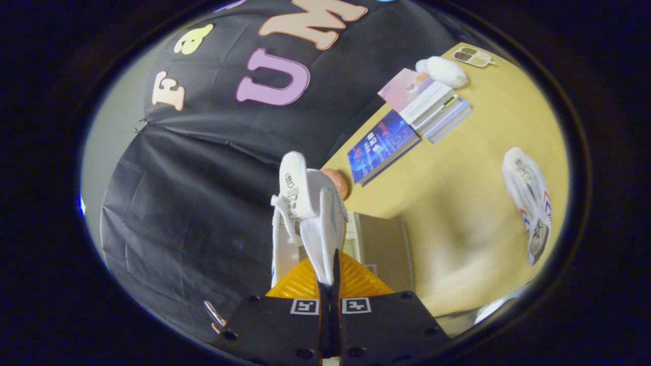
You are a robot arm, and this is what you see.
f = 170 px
Give me the range from the camera to the yellow table at (457,203). Measure in centimeters. Reply in plain English.

It's 27.5 centimeters away.

Give me the range from the camera to the storage box at (384,249). Measure in centimeters. Reply in plain English.

It's 28.9 centimeters away.

Give me the range from the camera to the surface at (418,152). Measure in centimeters. Reply in plain English.

It's 40.1 centimeters away.

Give me the range from the camera to the surface at (216,204). Measure in centimeters. Reply in plain English.

It's 69.0 centimeters away.

Give me the range from the camera to the surface at (357,160). Measure in centimeters. Reply in plain English.

It's 56.9 centimeters away.

Give me the range from the camera to the surface at (292,74). Measure in centimeters. Reply in plain English.

It's 51.0 centimeters away.

